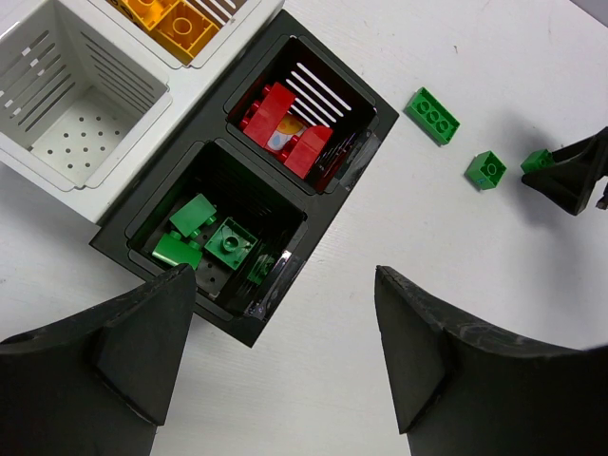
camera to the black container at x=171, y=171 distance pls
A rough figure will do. 21 cm
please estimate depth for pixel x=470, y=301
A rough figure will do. 43 cm
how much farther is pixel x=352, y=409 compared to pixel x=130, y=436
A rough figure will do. 28 cm
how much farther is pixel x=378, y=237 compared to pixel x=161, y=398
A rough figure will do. 29 cm
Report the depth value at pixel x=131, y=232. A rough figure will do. 20 cm
